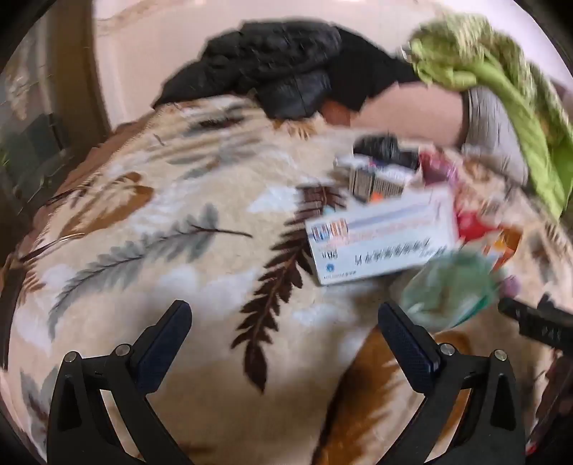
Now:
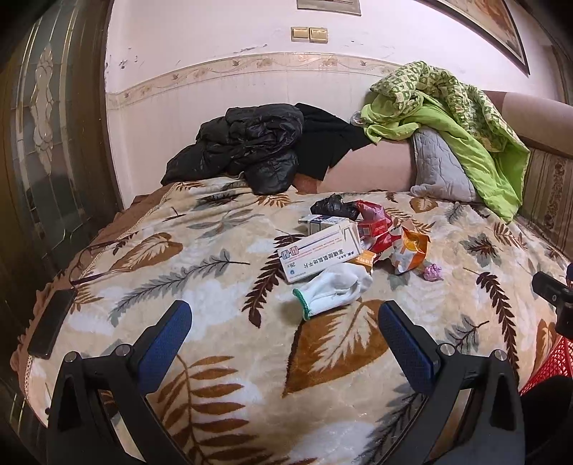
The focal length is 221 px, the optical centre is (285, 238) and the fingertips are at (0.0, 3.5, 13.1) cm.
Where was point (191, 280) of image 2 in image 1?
[148, 265]
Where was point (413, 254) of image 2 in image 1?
[498, 257]
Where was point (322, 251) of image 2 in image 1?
[392, 237]
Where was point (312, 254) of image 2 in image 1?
[373, 240]
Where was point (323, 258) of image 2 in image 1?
[392, 251]
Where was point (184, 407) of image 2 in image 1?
out of view
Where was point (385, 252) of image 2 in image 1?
[467, 247]
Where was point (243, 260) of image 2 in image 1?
[241, 227]
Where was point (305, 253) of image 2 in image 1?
[360, 235]
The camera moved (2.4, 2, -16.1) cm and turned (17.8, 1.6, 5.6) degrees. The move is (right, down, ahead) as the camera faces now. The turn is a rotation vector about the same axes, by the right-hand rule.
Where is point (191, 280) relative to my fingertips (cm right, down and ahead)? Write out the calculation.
In image 1: (148, 265)
Lens distortion: significant, but it mostly cancels in the depth
With the camera's turn undone = (148, 265) rotated by (-17.8, -1.6, -5.6) degrees = (132, 357)
Disparity in y = 357 - 280 = 77 px
Pixels from centre = 357 - 238 = 119 px
Depth = (focal length * move down - pixels from centre * move ahead) / disparity = (221 * 2 - 119 * (-16.1)) / 77 = (442 - (-1915.9)) / 77 = 2357.9 / 77 = 30.6 cm
Right of the camera ~ -14.2 cm
Down from the camera ~ 6.3 cm
Offset = (right, down, depth) - fingertips = (-14.2, 6.3, 30.6) - (0.0, 3.5, 13.1) = (-14.2, 2.8, 17.5) cm
Between the fingers? no
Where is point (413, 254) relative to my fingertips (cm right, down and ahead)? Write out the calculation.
In image 1: (498, 257)
Lens distortion: too large to triangulate
Depth by eye ~ 29.3 cm
Right of the camera ~ 19.4 cm
Down from the camera ~ 2.5 cm
Offset = (right, down, depth) - fingertips = (19.4, 2.5, 29.3) - (0.0, 3.5, 13.1) = (19.4, -1.0, 16.2) cm
Between the fingers? no
